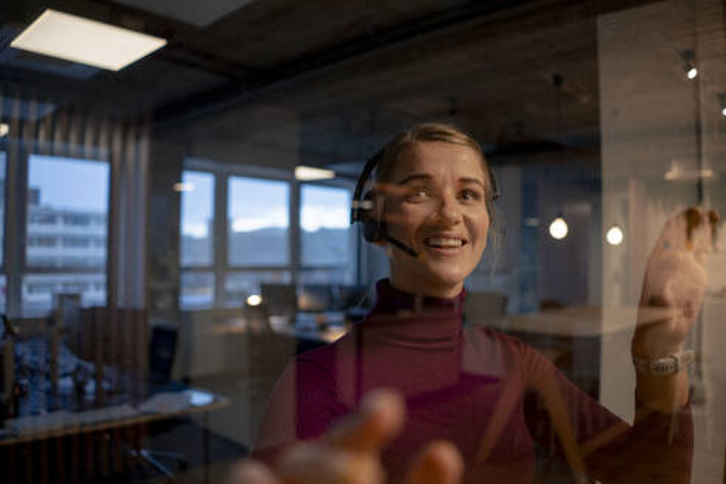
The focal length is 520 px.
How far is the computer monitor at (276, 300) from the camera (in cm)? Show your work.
Endpoints: (261, 300), (297, 300)
True size: about 25.6 cm
Size in the image = 297 - 261 = 36 px
Distance = focal length * true size / size in the image = 520 * 25.6 / 36 = 369.8 cm
